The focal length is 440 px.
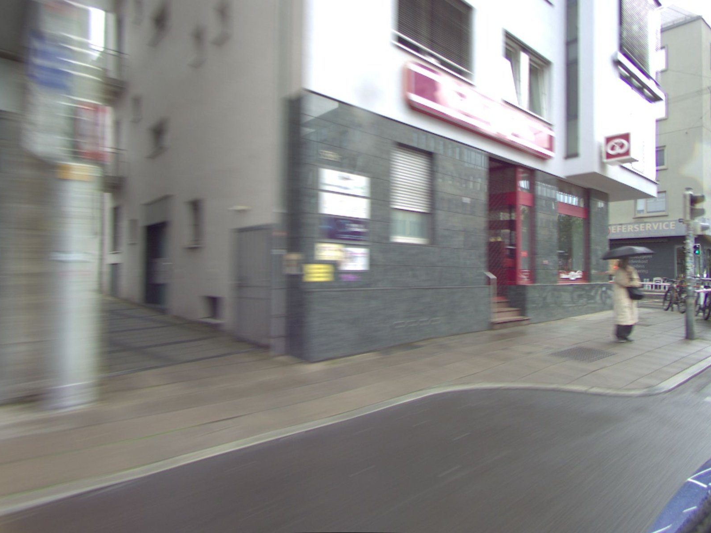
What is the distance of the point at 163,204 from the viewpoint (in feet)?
37.4

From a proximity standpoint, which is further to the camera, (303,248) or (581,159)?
(581,159)

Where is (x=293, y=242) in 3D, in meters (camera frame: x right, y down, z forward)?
(-0.98, -0.36, 6.93)

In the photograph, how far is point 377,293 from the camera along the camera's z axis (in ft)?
24.3

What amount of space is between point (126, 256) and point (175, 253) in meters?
4.65

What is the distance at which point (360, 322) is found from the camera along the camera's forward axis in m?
7.08

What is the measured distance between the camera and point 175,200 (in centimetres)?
1089

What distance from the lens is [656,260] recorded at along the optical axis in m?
30.2

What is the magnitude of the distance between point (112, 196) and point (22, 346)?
13267 millimetres

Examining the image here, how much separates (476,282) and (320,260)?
4170mm

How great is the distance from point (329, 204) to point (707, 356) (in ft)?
22.1

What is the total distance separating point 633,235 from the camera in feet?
100

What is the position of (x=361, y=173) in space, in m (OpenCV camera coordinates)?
(0.10, -1.51, 7.38)

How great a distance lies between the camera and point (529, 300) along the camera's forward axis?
35.8 ft

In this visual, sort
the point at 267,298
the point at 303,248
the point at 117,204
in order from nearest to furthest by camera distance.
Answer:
the point at 303,248, the point at 267,298, the point at 117,204

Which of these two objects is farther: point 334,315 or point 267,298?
point 267,298

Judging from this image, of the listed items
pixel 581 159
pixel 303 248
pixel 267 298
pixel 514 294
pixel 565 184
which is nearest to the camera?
pixel 303 248

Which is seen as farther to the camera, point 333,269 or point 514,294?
point 514,294

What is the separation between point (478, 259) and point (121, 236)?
38.9ft

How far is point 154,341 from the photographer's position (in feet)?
25.7

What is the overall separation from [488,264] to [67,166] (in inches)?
322

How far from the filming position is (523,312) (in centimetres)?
1099

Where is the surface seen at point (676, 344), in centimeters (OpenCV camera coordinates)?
(604, 140, 842)
